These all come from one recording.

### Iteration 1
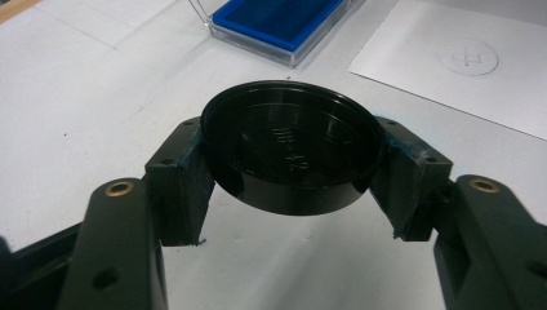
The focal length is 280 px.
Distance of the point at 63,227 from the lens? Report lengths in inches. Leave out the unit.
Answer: 6.3

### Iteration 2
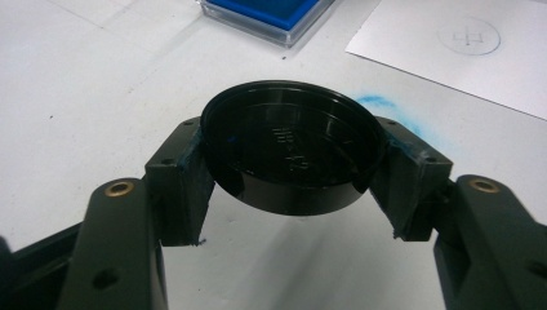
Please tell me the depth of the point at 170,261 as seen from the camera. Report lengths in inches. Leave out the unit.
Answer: 5.4

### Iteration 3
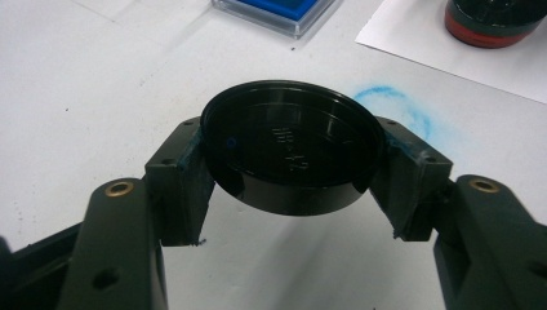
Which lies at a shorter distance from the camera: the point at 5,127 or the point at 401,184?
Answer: point at 401,184
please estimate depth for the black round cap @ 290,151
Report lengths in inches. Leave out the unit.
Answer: 3.4
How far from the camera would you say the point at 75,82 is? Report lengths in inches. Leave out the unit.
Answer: 8.3

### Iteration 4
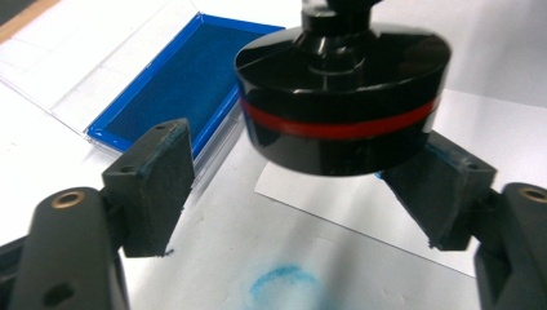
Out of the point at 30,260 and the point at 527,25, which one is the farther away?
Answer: point at 527,25
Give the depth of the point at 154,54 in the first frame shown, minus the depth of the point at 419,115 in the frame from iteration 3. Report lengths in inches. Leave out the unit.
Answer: 3.1
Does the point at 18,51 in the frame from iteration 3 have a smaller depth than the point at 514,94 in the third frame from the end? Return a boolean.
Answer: false
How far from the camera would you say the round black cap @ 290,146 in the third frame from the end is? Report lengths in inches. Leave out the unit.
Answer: 3.5
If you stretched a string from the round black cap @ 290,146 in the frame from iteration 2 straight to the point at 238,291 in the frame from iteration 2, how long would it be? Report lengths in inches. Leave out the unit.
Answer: 3.1
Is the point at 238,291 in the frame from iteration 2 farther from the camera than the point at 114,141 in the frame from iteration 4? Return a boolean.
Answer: false
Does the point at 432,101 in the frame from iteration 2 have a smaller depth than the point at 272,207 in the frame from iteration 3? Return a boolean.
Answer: false
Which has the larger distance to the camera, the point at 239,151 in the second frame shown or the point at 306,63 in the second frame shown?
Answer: point at 306,63 in the second frame shown
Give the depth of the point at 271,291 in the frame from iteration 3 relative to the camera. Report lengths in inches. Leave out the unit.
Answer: 5.0
